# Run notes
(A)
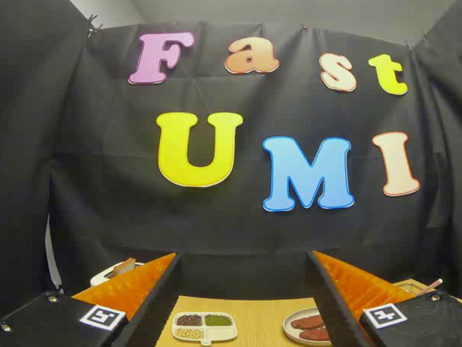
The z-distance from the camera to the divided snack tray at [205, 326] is 51.4 cm.
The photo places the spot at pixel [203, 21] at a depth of 102.3 cm.
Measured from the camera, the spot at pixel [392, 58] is 97.3 cm away.
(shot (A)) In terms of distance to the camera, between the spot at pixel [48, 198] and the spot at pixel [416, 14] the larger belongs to the spot at pixel [416, 14].
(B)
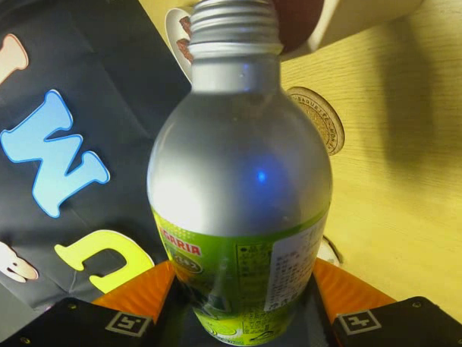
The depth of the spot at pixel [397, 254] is 32.5 cm.
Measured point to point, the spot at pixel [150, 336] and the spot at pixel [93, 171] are 69.7 cm apart.
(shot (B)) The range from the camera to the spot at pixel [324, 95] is 24.4 cm.
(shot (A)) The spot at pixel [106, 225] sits 80.8 cm from the camera.
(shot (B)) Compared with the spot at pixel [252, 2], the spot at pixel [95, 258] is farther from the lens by 64.2 cm.
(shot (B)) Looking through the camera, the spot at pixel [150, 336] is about 6.8 cm away.
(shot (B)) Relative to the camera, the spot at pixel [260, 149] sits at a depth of 6.9 cm.
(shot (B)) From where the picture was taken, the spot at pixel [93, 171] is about 65.3 cm away.
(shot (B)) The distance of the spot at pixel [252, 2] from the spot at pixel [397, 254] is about 43.5 cm.
